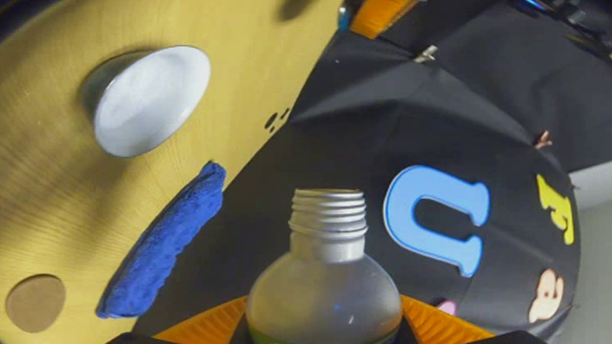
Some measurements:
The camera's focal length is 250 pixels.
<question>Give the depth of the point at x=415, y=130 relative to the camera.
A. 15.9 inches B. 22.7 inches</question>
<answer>B</answer>
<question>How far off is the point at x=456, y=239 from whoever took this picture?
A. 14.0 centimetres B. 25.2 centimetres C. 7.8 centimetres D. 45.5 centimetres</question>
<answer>D</answer>
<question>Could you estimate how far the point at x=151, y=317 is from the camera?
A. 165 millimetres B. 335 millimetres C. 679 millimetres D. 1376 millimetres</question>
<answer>B</answer>
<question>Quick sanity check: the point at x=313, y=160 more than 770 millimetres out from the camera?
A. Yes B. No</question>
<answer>B</answer>
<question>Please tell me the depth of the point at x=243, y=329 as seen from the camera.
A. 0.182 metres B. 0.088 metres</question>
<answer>B</answer>
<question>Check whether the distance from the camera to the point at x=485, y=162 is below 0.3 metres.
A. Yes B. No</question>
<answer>B</answer>
